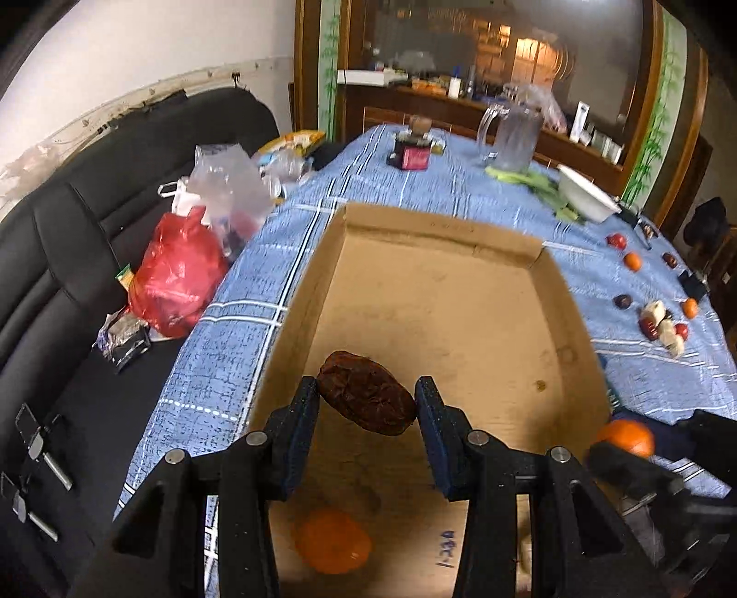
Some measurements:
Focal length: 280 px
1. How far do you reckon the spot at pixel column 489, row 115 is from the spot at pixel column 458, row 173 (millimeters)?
Somewhere around 125 mm.
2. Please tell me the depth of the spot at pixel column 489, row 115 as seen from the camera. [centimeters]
It's about 35.7 cm away.
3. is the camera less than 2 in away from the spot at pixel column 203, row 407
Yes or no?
no
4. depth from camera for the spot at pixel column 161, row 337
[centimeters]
The spot at pixel column 161, row 337 sits about 52.4 cm away.
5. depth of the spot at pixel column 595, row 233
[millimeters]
It's about 344 mm away.
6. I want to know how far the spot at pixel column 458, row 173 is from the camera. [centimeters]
That's 40.6 cm.
